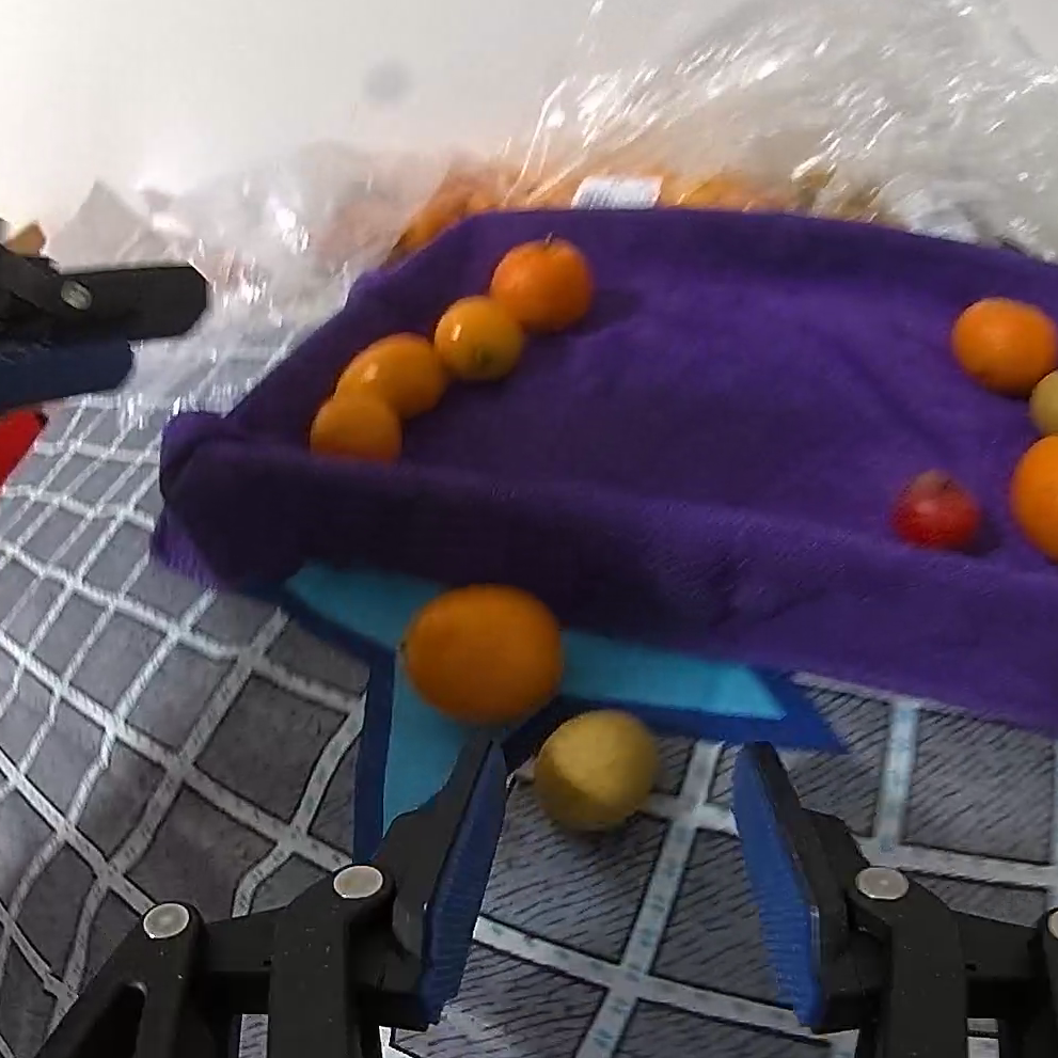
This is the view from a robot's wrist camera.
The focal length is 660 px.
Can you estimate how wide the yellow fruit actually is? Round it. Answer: 3 centimeters
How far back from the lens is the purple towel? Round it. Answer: 13 centimeters
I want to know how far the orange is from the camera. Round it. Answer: 14 centimeters
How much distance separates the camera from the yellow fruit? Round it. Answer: 12 centimeters
